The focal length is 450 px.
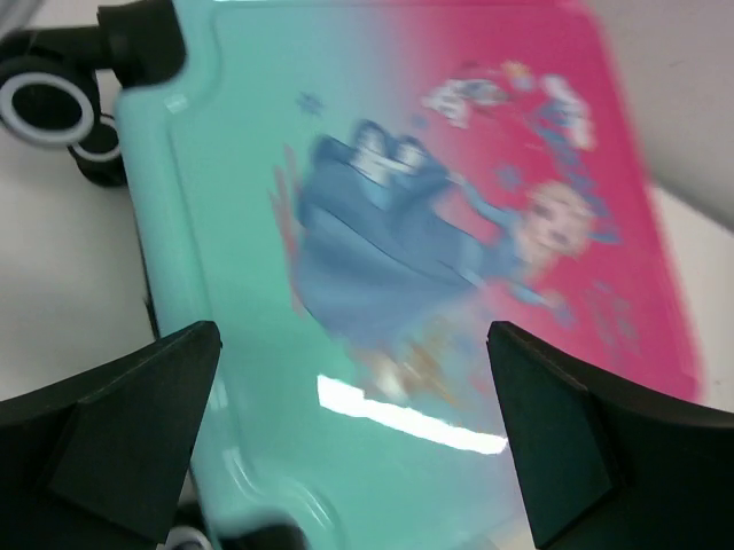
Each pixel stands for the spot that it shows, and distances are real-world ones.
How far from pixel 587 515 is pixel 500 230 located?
238 millimetres

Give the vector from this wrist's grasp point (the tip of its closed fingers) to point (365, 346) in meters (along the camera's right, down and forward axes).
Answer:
(0.005, 0.024, 0.107)

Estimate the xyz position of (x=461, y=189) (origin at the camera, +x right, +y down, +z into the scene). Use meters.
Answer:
(0.063, -0.057, 0.298)

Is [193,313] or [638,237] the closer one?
[193,313]

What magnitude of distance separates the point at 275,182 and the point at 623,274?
0.858ft

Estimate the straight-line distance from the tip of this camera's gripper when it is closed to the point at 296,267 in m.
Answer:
0.109

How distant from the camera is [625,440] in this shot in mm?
69

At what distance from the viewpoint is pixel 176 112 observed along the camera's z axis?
0.243 metres

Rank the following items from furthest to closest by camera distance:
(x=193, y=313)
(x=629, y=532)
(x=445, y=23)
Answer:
1. (x=445, y=23)
2. (x=193, y=313)
3. (x=629, y=532)

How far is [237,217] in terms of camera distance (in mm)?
245

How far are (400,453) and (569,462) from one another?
0.177m

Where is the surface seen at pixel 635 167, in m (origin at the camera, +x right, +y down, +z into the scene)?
(0.220, -0.087, 0.361)

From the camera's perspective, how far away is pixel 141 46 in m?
0.249

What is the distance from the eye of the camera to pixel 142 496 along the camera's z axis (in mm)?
101

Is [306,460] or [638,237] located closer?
[306,460]

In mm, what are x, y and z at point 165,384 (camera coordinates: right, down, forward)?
(-51, 28, 113)

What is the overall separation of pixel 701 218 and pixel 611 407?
0.826 meters

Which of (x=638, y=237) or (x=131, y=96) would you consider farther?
(x=638, y=237)

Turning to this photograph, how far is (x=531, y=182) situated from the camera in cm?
32.0

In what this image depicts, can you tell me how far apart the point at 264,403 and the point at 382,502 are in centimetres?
8.6

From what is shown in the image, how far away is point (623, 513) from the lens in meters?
0.071

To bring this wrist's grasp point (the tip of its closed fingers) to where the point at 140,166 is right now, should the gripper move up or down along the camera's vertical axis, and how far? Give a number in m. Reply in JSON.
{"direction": "up", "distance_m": 0.073}

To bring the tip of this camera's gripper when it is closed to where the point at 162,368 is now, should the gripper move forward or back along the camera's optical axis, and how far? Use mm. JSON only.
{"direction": "back", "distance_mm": 39}

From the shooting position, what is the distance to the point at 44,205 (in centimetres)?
41.6

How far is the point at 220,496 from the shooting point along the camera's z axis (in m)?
0.217

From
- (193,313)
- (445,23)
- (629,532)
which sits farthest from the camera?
(445,23)

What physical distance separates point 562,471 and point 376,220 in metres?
0.199
